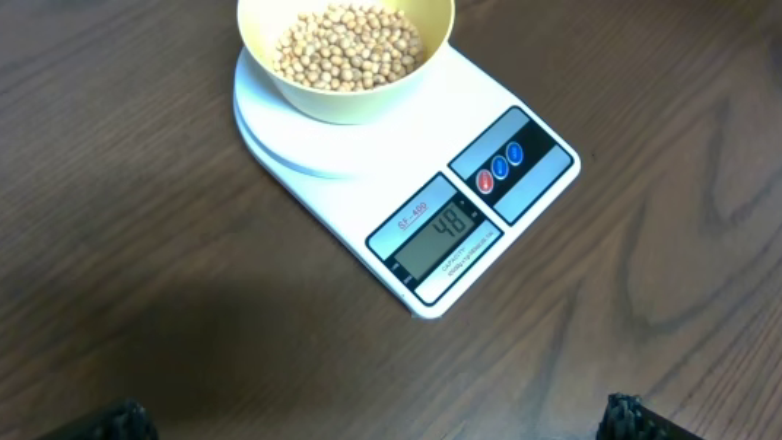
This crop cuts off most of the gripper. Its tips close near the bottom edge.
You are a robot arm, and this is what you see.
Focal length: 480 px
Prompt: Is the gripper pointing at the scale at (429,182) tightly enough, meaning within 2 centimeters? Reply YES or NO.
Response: NO

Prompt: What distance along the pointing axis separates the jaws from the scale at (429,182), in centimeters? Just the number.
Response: 21.2

